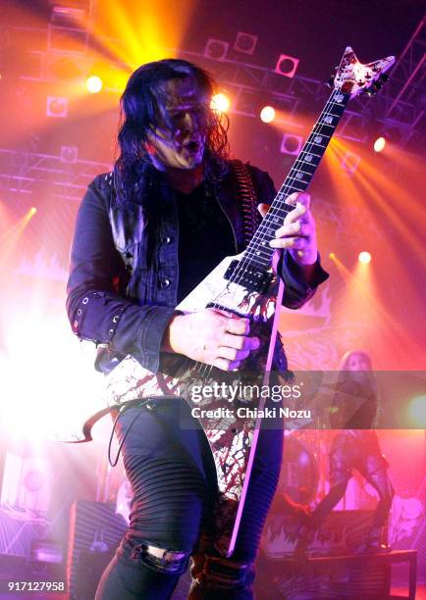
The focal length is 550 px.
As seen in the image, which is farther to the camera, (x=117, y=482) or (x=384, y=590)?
(x=117, y=482)

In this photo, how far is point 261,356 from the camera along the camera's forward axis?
1.66 metres

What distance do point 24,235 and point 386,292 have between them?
18.5ft

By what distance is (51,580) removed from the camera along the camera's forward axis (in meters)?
4.53

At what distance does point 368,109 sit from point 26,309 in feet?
18.3

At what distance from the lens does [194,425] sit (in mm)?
1692

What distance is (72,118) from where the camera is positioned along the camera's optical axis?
22.1ft

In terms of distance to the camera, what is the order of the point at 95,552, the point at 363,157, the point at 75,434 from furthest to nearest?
the point at 363,157 → the point at 95,552 → the point at 75,434

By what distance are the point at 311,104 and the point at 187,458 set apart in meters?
5.78

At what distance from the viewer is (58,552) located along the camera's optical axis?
5129 millimetres

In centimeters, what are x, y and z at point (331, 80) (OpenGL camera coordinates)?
(44, 81, -202)

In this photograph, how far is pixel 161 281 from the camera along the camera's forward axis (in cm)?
188

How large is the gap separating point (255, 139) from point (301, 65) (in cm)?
118

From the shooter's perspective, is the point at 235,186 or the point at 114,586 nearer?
the point at 114,586

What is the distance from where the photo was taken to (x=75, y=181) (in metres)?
7.71

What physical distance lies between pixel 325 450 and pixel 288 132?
3897 mm

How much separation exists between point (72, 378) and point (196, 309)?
546 cm

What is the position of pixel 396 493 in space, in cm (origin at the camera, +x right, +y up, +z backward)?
(216, -228, -645)

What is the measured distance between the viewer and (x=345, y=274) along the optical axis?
908 centimetres

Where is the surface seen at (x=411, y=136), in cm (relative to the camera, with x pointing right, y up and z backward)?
(251, 206, -691)

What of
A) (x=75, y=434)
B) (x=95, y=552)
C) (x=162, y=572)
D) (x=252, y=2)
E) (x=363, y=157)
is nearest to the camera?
(x=162, y=572)

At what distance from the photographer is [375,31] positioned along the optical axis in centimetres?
565

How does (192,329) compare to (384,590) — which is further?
(384,590)
